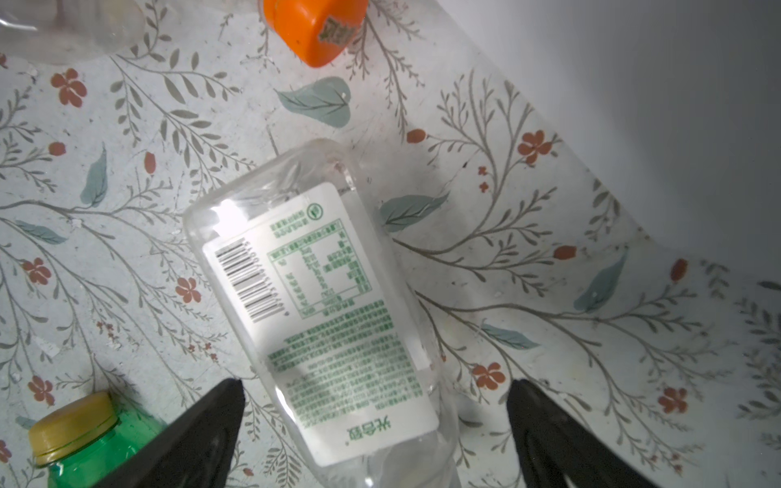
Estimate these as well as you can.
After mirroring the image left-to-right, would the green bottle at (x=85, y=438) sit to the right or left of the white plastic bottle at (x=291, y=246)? right
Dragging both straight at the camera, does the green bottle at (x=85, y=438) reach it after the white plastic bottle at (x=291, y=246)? yes
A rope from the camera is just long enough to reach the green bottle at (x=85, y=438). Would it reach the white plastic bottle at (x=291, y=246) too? yes
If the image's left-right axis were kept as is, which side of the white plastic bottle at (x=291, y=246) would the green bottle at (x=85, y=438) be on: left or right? left
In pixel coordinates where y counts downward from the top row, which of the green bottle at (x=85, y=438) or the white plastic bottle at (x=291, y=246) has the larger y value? the green bottle
